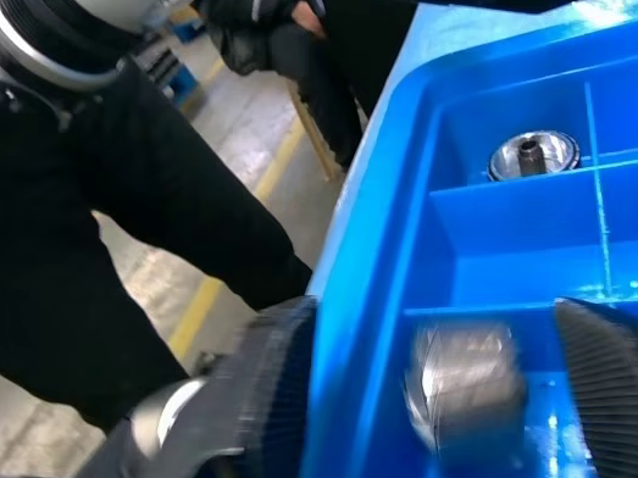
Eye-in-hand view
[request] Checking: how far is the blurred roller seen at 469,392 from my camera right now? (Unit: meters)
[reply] That's 0.109m.
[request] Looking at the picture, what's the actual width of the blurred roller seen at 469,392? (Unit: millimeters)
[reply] The blurred roller seen at 469,392: about 28mm.
